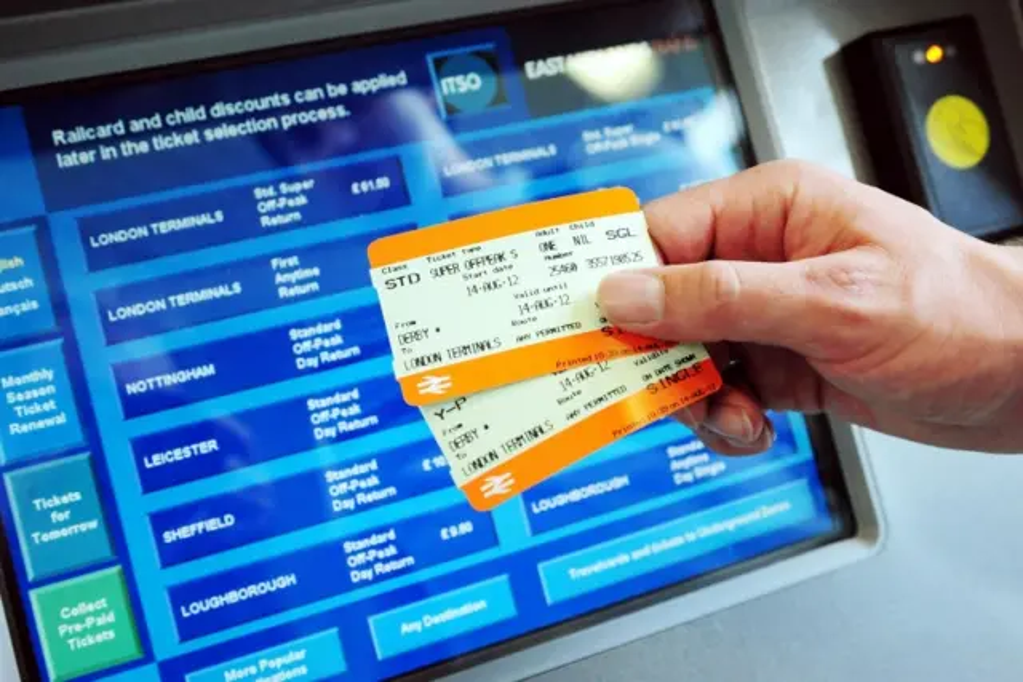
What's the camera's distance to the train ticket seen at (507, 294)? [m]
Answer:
The train ticket seen at (507, 294) sits about 0.478m away.
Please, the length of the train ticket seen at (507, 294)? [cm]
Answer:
About 8.4cm.
